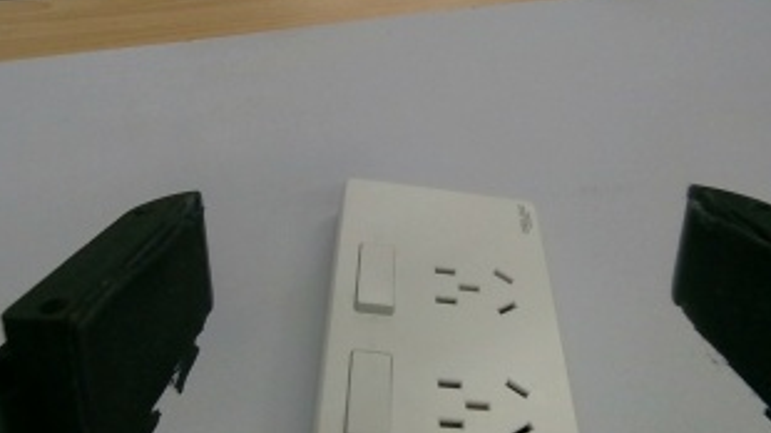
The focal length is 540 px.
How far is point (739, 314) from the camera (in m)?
0.079
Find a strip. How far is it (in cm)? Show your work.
Location: (443, 359)
Edge pixels: (327, 329), (558, 329)
Size in pixels = 558 - 327 = 231 px
True size ≈ 8.5 cm
Distance = focal length × true size / size in pixels = 540 × 8.5 / 231 = 19.9 cm
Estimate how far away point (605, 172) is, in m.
0.298
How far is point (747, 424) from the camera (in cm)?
21.0
